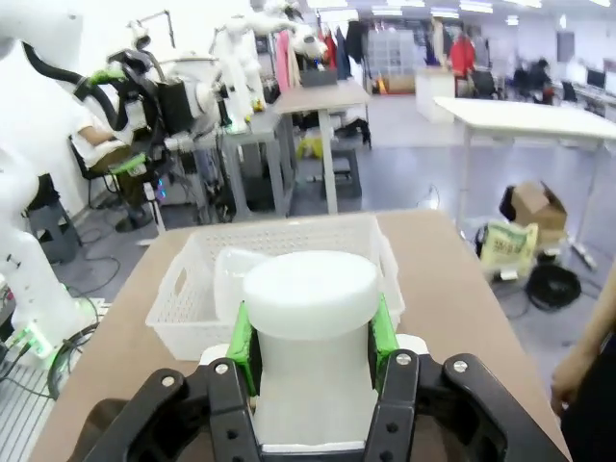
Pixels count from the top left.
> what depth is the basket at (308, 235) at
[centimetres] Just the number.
52.2
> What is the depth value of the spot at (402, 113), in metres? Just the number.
5.391
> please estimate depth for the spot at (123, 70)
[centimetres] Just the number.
29.5
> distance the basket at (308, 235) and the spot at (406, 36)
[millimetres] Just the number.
6283
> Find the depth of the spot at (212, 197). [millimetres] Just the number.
2560
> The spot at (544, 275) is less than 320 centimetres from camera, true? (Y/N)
Y
